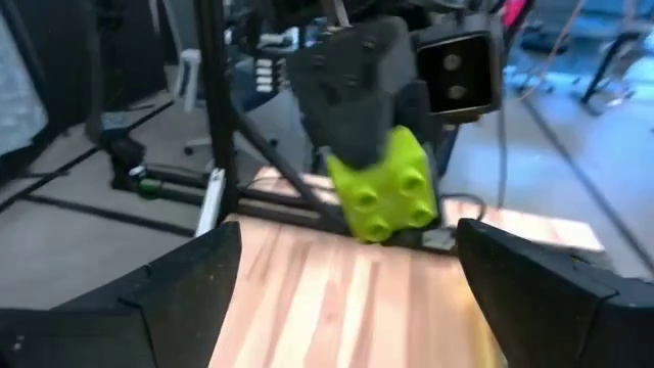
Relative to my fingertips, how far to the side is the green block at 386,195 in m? Right by 0.009 metres.
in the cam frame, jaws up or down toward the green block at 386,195 Up.
